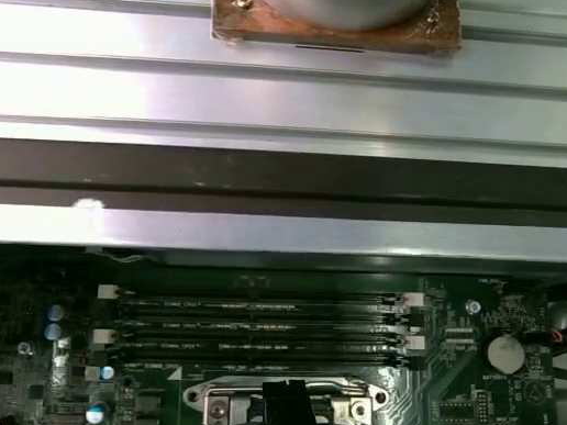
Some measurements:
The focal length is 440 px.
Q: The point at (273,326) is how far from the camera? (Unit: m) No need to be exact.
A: Roughly 0.22 m.
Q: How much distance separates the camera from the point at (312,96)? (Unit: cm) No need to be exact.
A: Close to 27 cm.
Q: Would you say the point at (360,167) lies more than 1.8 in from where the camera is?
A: yep
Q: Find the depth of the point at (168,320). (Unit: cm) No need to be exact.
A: Around 21 cm.
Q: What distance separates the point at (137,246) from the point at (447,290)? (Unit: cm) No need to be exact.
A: I'd say 20 cm.
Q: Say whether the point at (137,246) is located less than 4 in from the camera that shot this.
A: yep
